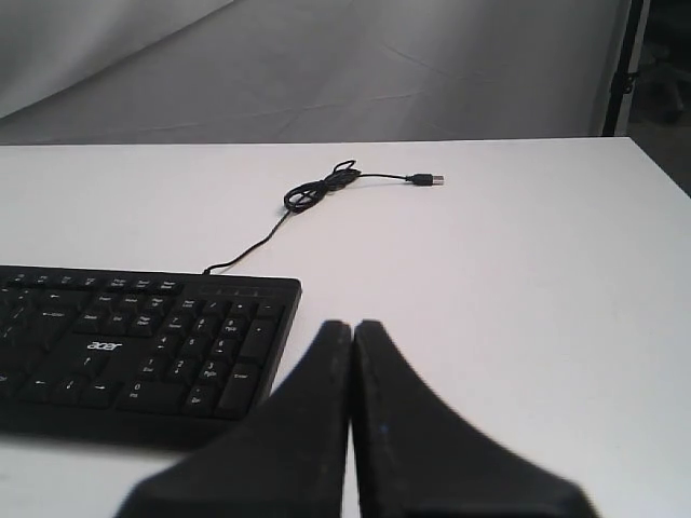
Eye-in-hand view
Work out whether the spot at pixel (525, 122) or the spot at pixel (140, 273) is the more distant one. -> The spot at pixel (525, 122).
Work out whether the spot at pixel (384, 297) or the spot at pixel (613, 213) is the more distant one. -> The spot at pixel (613, 213).
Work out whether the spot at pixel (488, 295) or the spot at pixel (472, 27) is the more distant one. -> The spot at pixel (472, 27).
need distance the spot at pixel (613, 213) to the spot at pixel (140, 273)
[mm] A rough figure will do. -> Approximately 426 millimetres.
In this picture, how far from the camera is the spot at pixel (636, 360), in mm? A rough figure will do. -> Approximately 348 millimetres.
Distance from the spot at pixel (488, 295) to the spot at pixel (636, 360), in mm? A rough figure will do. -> Approximately 106 millimetres.
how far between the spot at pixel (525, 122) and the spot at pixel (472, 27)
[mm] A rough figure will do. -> Approximately 233 millimetres.
